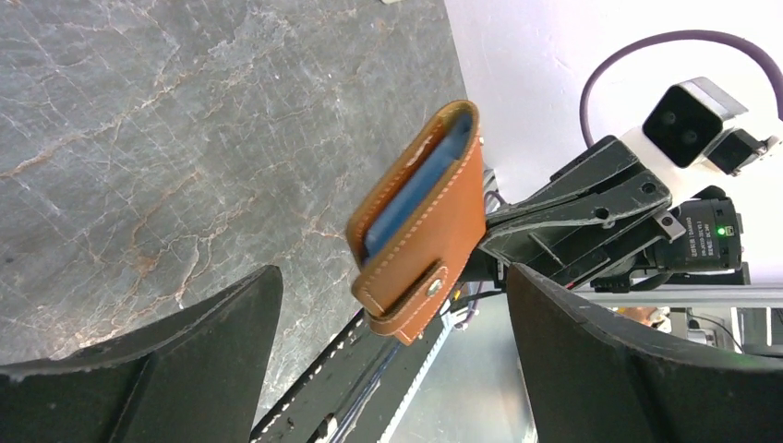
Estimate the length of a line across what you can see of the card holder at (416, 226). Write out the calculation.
Physical size ≈ 7.0 cm
Opposite edges: (363, 305), (480, 149)
Apparent size = sqrt((480 - 363)^2 + (305 - 149)^2) = 195 px
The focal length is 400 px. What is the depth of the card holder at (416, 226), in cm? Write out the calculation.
Distance = focal length * physical size / apparent size = 400 * 7.0 / 195 = 14.4 cm
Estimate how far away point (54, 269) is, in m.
0.189
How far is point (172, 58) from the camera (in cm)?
25.0
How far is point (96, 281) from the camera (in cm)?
20.4
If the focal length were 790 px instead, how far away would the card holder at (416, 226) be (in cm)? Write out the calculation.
Distance = focal length * physical size / apparent size = 790 * 7.0 / 195 = 28.4 cm
